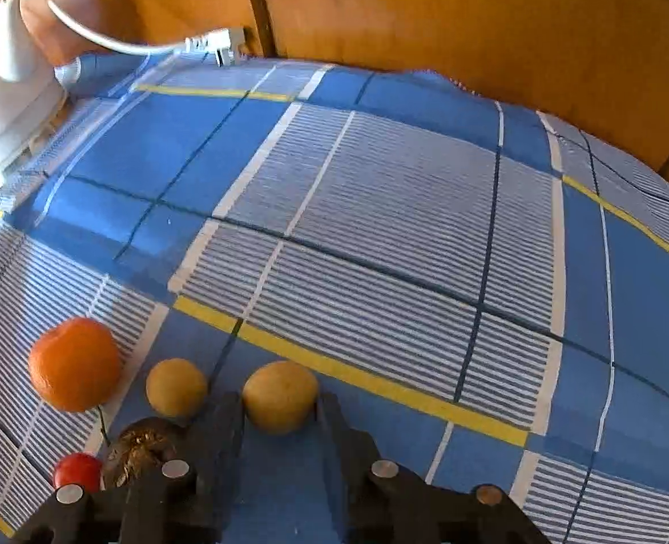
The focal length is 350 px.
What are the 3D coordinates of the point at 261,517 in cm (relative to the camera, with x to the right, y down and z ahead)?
(-2.4, 9.0, 10.4)

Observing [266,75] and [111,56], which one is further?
[111,56]

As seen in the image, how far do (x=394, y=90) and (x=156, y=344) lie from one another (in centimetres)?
22.0

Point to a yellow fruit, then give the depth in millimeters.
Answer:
[281, 396], 110 millimeters

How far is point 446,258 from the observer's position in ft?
0.514

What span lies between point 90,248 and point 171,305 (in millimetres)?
70

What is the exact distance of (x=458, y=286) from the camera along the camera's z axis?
15.0 centimetres

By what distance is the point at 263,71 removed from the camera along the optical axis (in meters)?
0.246

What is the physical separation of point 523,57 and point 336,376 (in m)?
0.266

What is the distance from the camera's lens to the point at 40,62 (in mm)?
193

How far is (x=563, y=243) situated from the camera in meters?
0.161

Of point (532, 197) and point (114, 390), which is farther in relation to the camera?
point (532, 197)

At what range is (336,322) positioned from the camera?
0.143 m

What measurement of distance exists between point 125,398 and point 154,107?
21.7 cm

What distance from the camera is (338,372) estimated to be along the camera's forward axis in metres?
0.132

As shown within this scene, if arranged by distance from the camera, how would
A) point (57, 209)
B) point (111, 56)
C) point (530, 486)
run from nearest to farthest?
point (530, 486) → point (57, 209) → point (111, 56)

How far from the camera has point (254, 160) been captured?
0.623ft

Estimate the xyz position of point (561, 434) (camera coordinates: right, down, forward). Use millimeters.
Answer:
(101, 64, 116)
